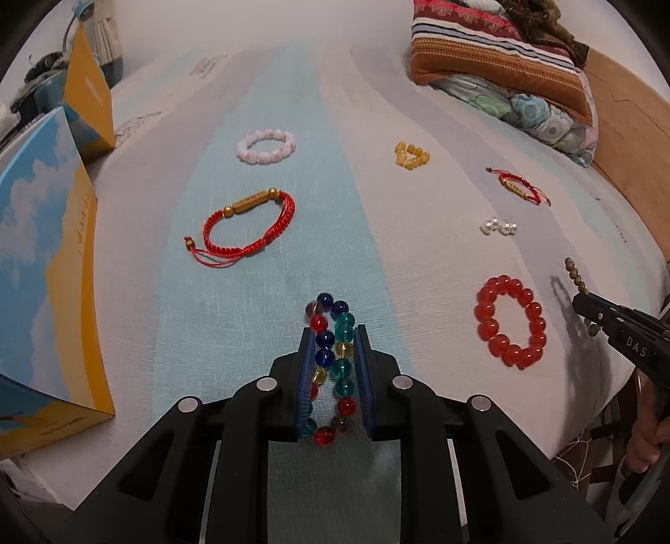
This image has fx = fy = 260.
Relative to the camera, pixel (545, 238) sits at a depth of 217 mm.
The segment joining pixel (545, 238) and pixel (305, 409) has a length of 302 mm.
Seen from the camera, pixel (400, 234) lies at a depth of 185 mm.
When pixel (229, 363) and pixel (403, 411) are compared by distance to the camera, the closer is pixel (403, 411).
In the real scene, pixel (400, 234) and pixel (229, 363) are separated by 143 mm, point to point.
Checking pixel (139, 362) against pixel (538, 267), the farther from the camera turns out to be pixel (538, 267).
